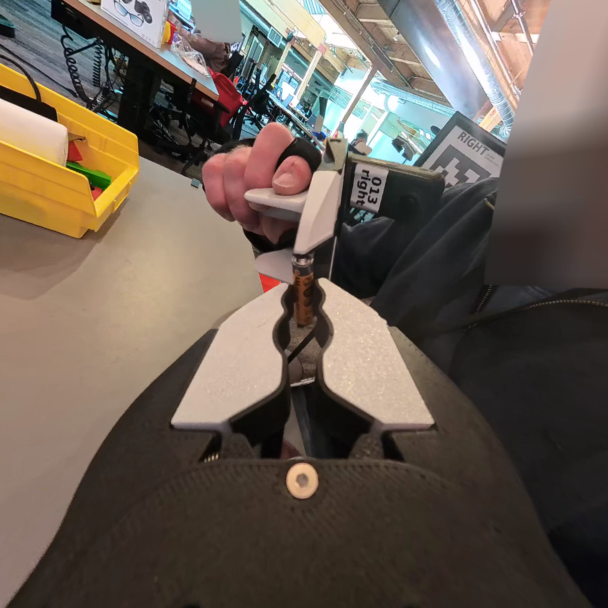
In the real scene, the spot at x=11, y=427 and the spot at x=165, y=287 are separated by 22.2 cm, point to point.
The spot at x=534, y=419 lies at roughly 22.6 cm from the camera.
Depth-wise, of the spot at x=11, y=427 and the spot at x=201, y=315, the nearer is the spot at x=11, y=427.
